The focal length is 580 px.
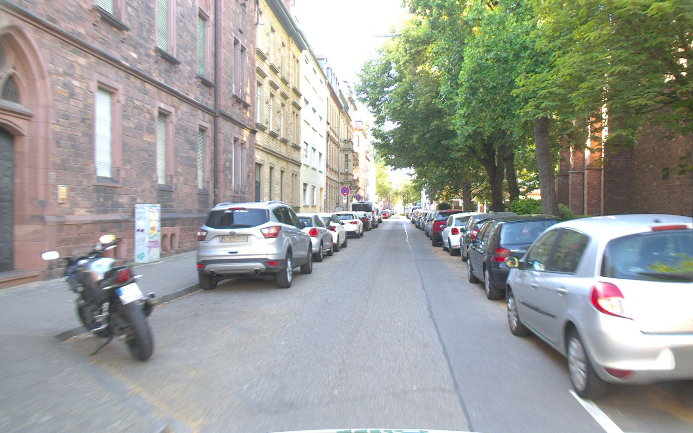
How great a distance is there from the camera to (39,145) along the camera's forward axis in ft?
36.0

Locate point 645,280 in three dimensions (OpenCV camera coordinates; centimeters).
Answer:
(236, 52, 469)

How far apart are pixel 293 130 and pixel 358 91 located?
10470mm

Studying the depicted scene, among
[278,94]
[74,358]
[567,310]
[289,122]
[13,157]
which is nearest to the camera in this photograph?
[567,310]

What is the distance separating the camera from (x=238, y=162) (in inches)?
919

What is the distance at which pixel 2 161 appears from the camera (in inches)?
415

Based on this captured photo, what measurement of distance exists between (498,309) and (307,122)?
32.3 metres

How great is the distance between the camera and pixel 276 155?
3091 cm

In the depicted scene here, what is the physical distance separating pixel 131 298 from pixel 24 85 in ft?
22.8

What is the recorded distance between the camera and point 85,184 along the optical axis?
40.4 ft

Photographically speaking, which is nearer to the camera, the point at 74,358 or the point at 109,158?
the point at 74,358

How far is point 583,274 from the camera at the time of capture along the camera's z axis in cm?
529

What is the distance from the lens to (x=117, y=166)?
13.8m

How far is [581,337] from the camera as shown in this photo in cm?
515

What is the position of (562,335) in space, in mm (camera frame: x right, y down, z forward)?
(2041, 1134, 5642)

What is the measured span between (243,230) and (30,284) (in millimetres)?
3880

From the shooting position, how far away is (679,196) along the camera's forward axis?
89.9 feet

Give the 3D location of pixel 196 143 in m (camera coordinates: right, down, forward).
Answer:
(-5.05, -2.15, 18.89)

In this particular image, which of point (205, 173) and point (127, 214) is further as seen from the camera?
point (205, 173)

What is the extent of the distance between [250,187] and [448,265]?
1107cm

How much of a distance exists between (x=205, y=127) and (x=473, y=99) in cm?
910

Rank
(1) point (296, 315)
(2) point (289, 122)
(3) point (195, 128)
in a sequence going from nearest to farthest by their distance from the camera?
1. (1) point (296, 315)
2. (3) point (195, 128)
3. (2) point (289, 122)
